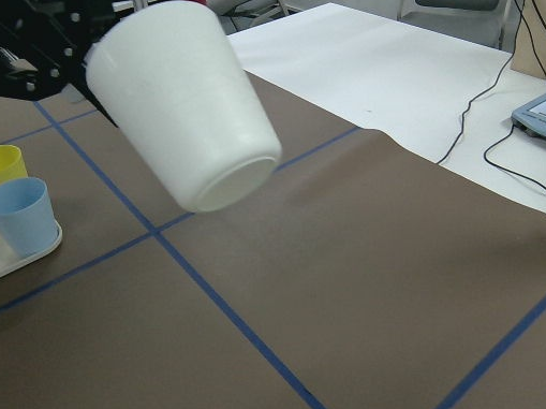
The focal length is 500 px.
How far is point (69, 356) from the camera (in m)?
0.521
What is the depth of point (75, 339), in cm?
53.8
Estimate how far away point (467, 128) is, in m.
1.028
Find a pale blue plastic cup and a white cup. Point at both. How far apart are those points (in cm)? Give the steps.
Pale blue plastic cup: at (16, 206), depth ≈ 65.1 cm
White cup: at (212, 133), depth ≈ 27.5 cm
Gap across the image ≈ 30.4 cm
Depth gap = 65.1 − 27.5 = 37.6 cm
Total distance = √(gap across the image² + depth gap²) = √(30.4² + 37.6²) = 48.4 cm
